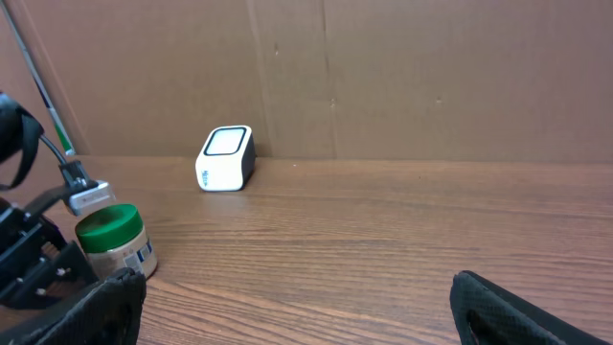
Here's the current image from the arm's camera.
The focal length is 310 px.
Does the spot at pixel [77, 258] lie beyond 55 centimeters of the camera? no
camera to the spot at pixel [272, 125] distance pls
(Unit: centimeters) From the viewpoint of this photo, the spot at pixel [272, 125] is 67.8 centimeters away.
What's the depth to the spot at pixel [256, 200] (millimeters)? The estimated depth of the spot at pixel [256, 200] from the camera is 532 millimeters.
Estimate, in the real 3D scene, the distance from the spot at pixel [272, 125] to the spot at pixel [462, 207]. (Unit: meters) The direct distance between the spot at pixel [272, 125] and the spot at pixel [462, 207] works out to 0.407 meters.
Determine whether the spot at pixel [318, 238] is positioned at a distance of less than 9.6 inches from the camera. no
